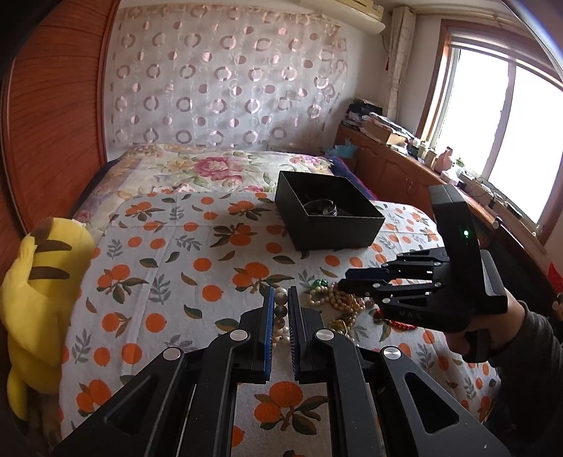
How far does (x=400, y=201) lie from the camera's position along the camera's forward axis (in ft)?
4.89

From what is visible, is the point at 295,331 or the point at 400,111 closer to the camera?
the point at 295,331

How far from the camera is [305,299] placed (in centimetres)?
22.6

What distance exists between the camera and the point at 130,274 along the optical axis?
199 mm

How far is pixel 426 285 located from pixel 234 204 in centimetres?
29.2

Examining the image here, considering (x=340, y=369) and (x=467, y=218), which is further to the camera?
(x=467, y=218)

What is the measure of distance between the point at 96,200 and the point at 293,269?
0.78m

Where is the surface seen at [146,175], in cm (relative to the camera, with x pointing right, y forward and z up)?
(-63.0, 84.1, 30.0)

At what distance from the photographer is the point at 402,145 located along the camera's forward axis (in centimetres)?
158.1

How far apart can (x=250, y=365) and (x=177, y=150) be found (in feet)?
4.54

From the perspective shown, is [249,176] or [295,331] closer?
[295,331]

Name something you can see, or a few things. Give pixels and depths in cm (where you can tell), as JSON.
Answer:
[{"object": "white pearl necklace", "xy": [280, 306]}, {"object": "orange-print cover", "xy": [197, 266], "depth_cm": 23.1}, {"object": "yellow plush toy", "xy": [38, 281]}]

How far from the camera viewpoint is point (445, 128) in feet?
4.58

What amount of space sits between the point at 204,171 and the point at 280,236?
0.90 metres

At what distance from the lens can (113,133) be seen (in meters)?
1.41

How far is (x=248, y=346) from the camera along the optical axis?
2.96 inches

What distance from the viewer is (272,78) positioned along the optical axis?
160.2 centimetres

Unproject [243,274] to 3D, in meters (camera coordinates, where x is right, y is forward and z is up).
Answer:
(-0.042, 0.236, -0.039)
